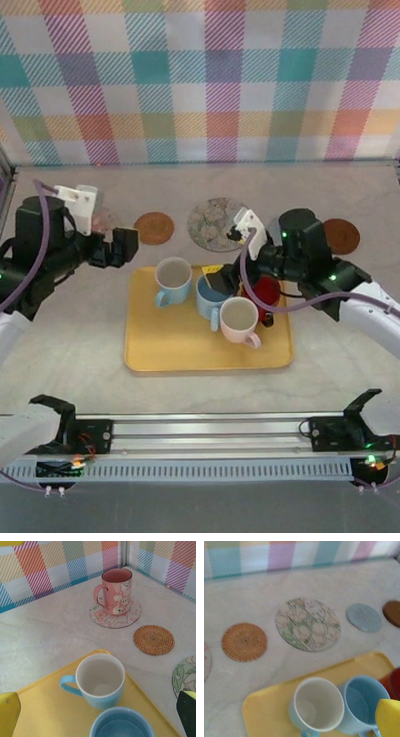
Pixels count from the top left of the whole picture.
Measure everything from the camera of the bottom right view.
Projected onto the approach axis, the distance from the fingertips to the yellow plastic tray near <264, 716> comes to 0.187 metres.
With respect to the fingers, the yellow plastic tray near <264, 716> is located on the left.
